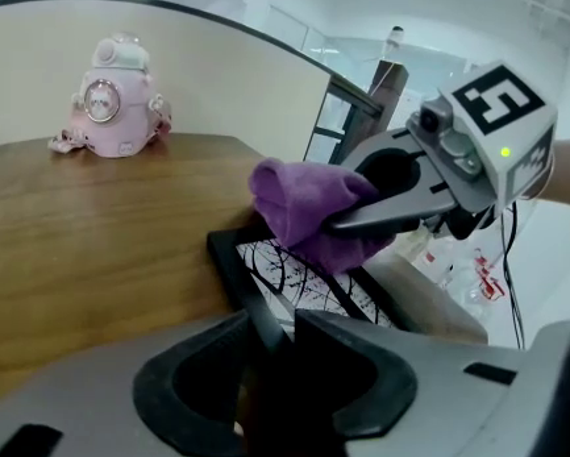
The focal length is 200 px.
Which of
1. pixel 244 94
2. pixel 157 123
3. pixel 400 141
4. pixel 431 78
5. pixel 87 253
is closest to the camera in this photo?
pixel 87 253

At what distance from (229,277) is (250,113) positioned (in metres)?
0.470

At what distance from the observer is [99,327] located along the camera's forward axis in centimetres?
7.5

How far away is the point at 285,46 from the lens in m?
0.389

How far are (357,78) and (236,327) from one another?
3.949m

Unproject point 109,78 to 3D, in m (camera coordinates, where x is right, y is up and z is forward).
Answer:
(-0.217, 0.188, 0.152)

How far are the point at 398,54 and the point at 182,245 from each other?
12.740ft

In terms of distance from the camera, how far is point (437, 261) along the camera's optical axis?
1.444 meters

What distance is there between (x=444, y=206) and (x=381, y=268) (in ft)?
0.294

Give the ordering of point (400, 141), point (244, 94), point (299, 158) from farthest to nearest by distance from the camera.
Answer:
1. point (299, 158)
2. point (244, 94)
3. point (400, 141)

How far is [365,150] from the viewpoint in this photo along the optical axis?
6.74 inches

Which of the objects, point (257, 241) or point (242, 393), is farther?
point (257, 241)

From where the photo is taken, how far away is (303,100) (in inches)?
20.90

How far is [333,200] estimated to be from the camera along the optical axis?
0.145m

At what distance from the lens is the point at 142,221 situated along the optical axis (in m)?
0.146

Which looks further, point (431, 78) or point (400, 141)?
point (431, 78)

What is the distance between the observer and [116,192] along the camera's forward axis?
0.161 meters

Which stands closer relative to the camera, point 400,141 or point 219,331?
point 219,331

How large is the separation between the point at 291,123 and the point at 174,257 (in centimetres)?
55.5

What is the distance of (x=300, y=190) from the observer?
0.143m

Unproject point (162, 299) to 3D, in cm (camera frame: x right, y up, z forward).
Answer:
(-7.4, -4.5, 10.5)

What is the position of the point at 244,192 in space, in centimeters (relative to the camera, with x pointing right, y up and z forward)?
(-5.2, 4.5, 24.4)

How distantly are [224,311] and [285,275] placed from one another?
49 mm
